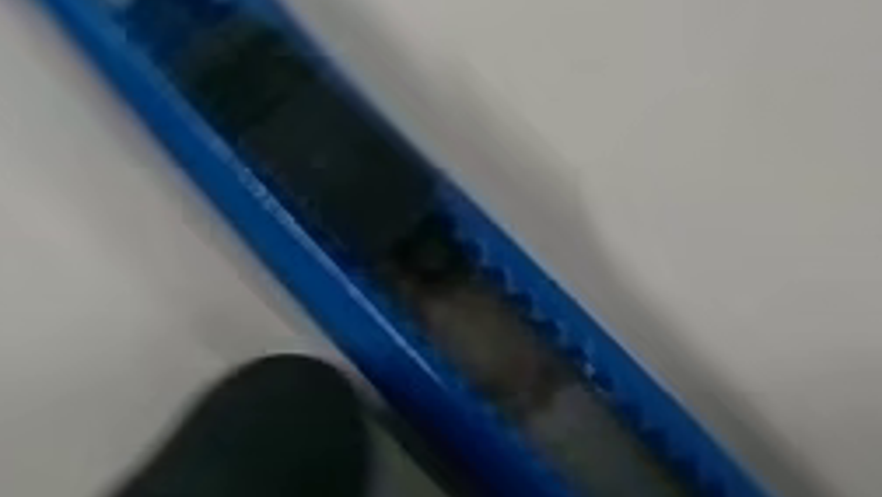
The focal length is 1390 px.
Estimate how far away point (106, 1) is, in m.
0.116
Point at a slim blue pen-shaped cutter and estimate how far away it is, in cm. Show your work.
Position in the image: (554, 432)
Endpoints: (450, 475), (597, 330)
Apparent size = √((597 − 450)² + (475 − 330)²) = 206 px
Physical size ≈ 1.5 cm
Depth = focal length × physical size ÷ apparent size = 1390 × 1.5 ÷ 206 = 10.1 cm
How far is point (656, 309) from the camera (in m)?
0.108
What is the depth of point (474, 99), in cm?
11.6
